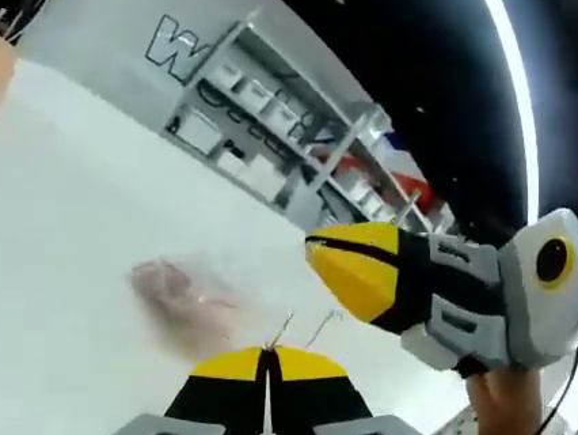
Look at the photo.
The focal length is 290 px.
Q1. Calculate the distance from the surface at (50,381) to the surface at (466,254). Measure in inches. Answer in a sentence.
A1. The distance is about 8.7 inches.

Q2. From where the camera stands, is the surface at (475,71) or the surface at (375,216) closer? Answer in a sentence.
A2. It looks like the surface at (475,71) is nearer.

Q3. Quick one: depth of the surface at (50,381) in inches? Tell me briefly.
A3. Approximately 2.6 inches.

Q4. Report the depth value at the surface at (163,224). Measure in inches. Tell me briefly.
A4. Estimated at 11.3 inches.

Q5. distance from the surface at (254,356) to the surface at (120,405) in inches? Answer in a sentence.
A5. I'd say 2.4 inches.

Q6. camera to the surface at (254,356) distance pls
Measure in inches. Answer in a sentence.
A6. The surface at (254,356) sits about 3.9 inches away.

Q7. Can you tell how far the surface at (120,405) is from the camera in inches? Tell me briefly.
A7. Roughly 3.2 inches from the viewpoint.

